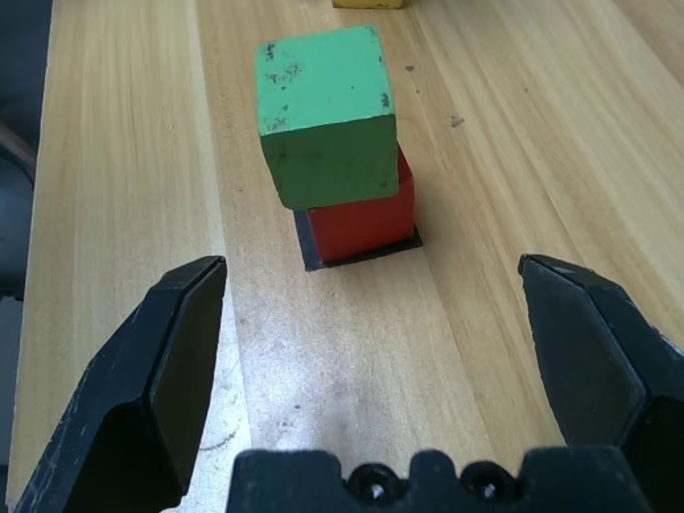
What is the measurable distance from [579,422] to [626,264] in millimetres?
127

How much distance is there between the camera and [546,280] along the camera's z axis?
0.11 meters

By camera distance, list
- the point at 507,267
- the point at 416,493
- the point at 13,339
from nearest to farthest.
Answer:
the point at 416,493 → the point at 507,267 → the point at 13,339

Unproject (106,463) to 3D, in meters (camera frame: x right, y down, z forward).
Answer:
(-0.035, 0.031, 0.075)

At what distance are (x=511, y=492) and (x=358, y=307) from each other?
5.51 inches

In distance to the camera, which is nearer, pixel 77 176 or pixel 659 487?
pixel 659 487

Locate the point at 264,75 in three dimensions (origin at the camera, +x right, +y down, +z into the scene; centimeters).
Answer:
(-2.4, -5.7, 16.2)

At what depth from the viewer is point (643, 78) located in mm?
250

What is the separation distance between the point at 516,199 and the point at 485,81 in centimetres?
7.3

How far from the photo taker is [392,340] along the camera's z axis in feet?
0.64

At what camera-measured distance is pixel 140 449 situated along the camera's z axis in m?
0.09

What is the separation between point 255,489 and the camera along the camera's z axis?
60 millimetres

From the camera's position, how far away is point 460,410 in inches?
7.06

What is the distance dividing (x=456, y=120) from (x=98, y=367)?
20.4 centimetres

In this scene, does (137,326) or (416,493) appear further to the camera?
(137,326)

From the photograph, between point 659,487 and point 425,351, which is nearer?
point 659,487

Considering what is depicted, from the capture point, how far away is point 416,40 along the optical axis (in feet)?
0.91

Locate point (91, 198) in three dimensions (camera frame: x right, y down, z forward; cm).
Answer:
(-11.8, -2.7, 23.9)

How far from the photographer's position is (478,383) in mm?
184

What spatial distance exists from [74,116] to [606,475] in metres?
0.29

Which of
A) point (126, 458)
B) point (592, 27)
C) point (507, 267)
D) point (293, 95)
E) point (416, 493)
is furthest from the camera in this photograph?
point (592, 27)

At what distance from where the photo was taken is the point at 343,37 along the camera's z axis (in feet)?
0.54

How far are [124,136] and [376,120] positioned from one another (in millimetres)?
162
